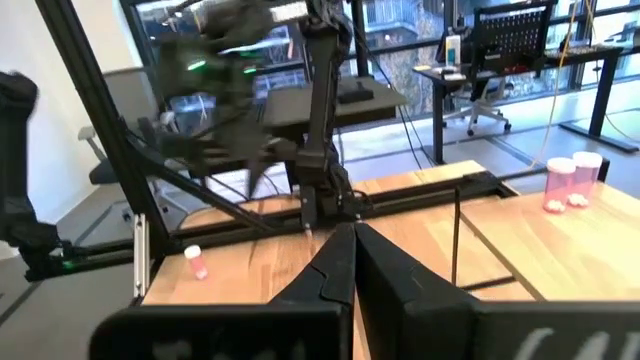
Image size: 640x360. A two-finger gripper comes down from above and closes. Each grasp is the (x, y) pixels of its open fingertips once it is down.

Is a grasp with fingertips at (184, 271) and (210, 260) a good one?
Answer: Yes

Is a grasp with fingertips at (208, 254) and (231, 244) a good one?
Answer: No

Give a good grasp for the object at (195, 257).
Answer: [[184, 269], [209, 258]]

